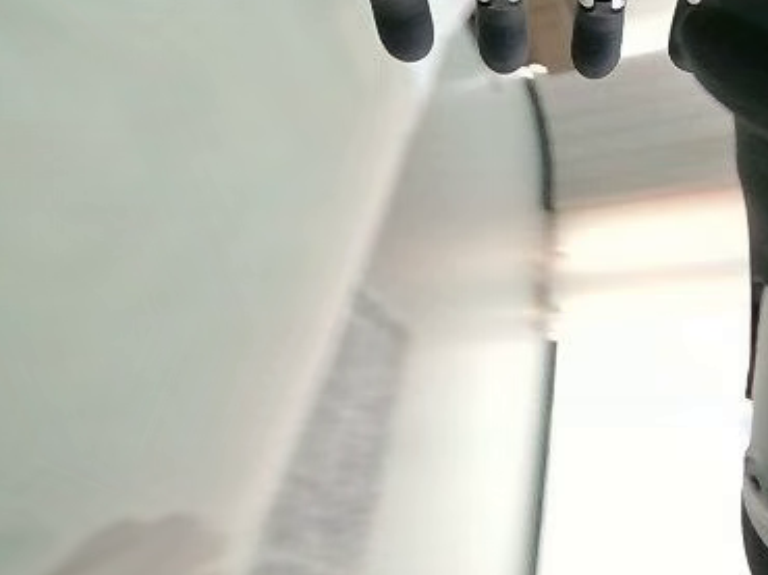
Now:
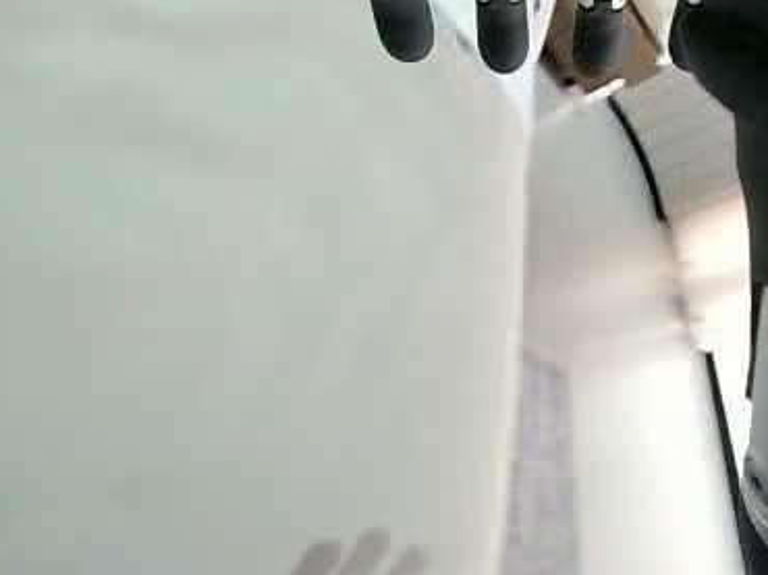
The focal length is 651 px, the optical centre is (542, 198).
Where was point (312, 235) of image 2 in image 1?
[134, 140]
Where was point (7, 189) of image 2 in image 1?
out of view
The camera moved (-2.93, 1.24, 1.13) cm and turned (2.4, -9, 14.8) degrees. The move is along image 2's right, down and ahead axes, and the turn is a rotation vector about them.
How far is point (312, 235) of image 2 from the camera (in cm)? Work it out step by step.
Same point in image 1: (134, 140)
Lens distortion: small
Corrected for the turn = (134, 140) rotated by (-2.4, 9, -14.8) degrees = (266, 256)
Shift in x = 266 - 312 = -46 px
Pixels from centre = 266 - 542 = -276 px
Depth = (focal length × move right - pixels from centre × move ahead) / shift = (651 × (-2.93) - (-276) × 1.13) / (-46) = (-1907.43 - (-311.88)) / (-46) = -1595.55 / (-46) = 34.7 cm
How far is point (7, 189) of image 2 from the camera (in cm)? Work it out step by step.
Same point in image 1: out of view, so can't triangulate
Depth ≈ 24.7 cm
